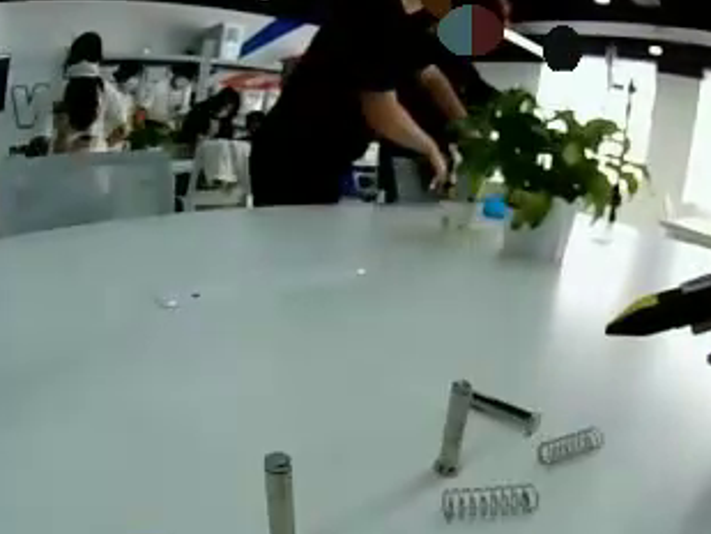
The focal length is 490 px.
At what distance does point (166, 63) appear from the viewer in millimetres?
4468

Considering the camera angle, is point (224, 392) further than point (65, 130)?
No

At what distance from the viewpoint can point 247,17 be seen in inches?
192.45

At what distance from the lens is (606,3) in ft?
12.126

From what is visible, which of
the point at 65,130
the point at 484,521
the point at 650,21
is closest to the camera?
the point at 484,521

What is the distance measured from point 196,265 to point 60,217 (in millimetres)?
574

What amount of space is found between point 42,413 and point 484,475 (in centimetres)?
30.5

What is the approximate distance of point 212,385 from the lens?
0.350m

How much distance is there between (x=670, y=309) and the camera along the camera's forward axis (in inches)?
12.10

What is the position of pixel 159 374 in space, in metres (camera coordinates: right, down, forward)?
(-0.157, 0.079, 0.358)

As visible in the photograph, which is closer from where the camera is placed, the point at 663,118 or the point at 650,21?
the point at 650,21

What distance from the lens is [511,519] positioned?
225mm

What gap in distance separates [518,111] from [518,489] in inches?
31.59

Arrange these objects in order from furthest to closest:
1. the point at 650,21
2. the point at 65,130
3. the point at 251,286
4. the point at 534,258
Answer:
the point at 650,21 > the point at 65,130 > the point at 534,258 > the point at 251,286

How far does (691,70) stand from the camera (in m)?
3.685

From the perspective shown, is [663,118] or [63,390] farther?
[663,118]

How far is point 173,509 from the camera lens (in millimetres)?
217

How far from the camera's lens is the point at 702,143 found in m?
3.653

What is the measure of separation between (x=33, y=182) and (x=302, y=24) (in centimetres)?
459.4

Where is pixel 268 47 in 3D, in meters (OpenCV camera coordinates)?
(-1.011, -2.428, 4.932)

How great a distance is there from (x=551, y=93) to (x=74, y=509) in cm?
560.1

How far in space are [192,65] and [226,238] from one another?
4.538m

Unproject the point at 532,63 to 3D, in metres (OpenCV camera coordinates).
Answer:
(1.926, -2.404, 4.989)
